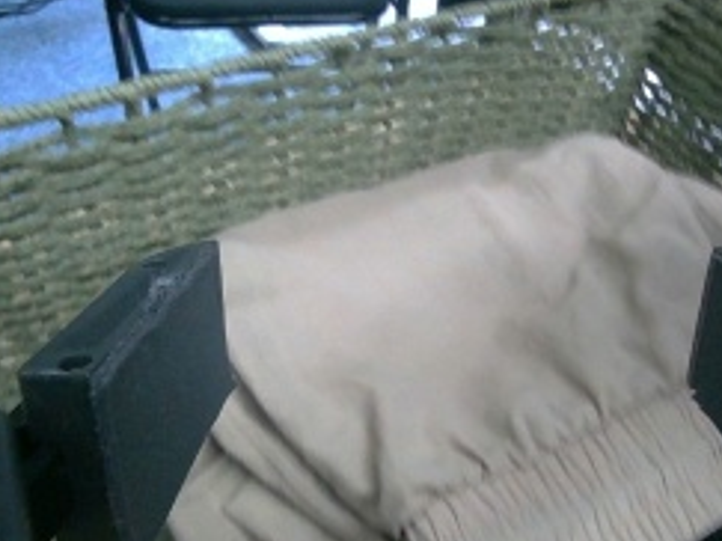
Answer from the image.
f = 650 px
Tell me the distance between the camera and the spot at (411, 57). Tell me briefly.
About 27.8cm.
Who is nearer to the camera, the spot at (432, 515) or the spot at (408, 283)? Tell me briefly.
The spot at (432, 515) is in front.
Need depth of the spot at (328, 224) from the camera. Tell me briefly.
Its depth is about 29.0cm.
